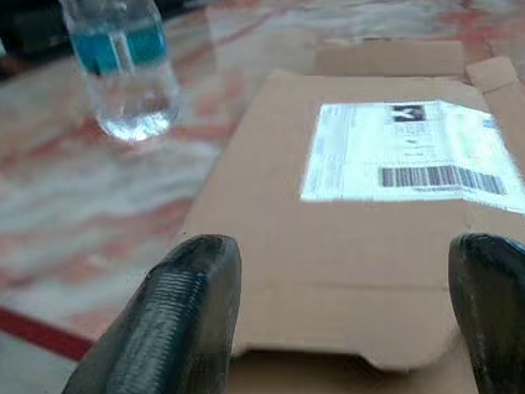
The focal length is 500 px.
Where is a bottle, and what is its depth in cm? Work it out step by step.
Location: (112, 36)
Endpoints: (70, 40), (157, 9)
Size in the image = sqrt((157 - 70)^2 + (40 - 9)^2) = 92 px
True size: about 5.2 cm
Distance from the camera = focal length * true size / size in the image = 500 * 5.2 / 92 = 28.3 cm
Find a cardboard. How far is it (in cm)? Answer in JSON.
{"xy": [404, 238], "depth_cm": 16.8}
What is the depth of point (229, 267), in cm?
9.4
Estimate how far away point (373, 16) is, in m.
0.52
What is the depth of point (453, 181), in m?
0.20
